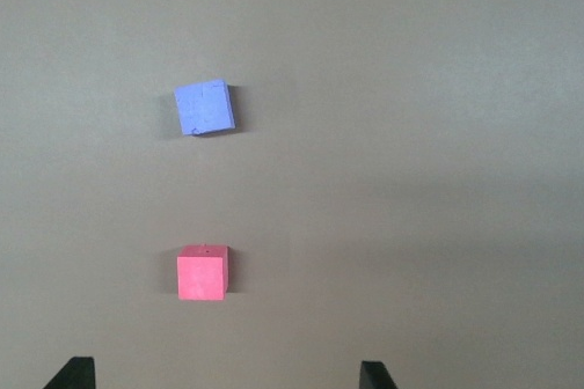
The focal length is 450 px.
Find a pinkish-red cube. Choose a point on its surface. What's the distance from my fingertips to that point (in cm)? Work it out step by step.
Where the fingertips would meet: pixel (228, 386), depth ~ 16.4 cm
Pinkish-red cube: pixel (202, 263), depth ~ 58.3 cm
Ahead = object depth - fingertip depth = 58.3 - 16.4 = 41.9 cm
Right of the fingertips ~ -6.0 cm
Down from the fingertips ~ -0.2 cm
Straight-line distance = sqrt(ahead**2 + right**2 + down**2) = sqrt(41.9**2 + (-6.0)**2 + (-0.2)**2) = 42.3 cm
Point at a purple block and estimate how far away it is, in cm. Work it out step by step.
Pixel: (204, 107)
Edges: (178, 113), (229, 103)
Apparent size = sqrt((229 - 178)**2 + (113 - 103)**2) = 52 px
True size ~ 6.4 cm
Depth = focal length * true size / apparent size = 450 * 6.4 / 52 = 55.4 cm
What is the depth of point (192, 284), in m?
0.589
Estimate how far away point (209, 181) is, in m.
0.619
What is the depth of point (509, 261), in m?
0.623
